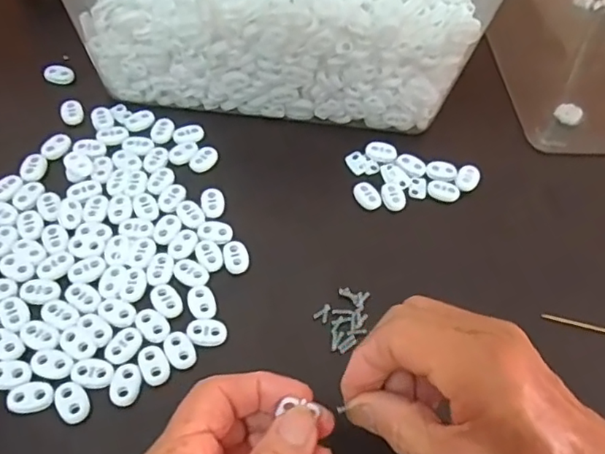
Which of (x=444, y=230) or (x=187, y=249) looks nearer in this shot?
(x=187, y=249)

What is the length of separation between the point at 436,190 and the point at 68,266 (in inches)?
9.85

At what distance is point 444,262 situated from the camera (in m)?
0.384

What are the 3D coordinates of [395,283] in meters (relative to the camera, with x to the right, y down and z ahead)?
(0.059, 0.036, 0.364)

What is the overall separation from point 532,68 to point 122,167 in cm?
34.6

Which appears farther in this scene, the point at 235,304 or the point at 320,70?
the point at 320,70

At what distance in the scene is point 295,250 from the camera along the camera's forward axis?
368 millimetres

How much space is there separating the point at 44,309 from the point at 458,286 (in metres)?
0.257

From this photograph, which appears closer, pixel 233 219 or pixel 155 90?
pixel 233 219

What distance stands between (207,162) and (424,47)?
0.546ft

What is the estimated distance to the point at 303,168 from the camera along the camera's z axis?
0.410 m

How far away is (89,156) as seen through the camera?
0.393 meters

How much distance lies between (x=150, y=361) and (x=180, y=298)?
0.042 metres

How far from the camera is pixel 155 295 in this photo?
338 millimetres

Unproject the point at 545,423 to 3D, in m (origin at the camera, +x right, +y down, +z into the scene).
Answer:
(0.086, 0.070, 0.201)

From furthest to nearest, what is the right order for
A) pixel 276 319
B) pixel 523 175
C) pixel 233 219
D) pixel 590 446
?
pixel 523 175
pixel 233 219
pixel 276 319
pixel 590 446

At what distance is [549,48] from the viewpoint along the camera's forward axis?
0.490 m

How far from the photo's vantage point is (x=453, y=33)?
0.359 m

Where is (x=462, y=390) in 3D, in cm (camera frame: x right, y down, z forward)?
(5.8, 5.9, 20.5)

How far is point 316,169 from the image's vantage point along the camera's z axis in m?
0.412

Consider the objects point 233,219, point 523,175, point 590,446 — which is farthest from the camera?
point 523,175

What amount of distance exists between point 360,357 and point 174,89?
0.271 metres

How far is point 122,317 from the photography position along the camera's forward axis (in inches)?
12.93
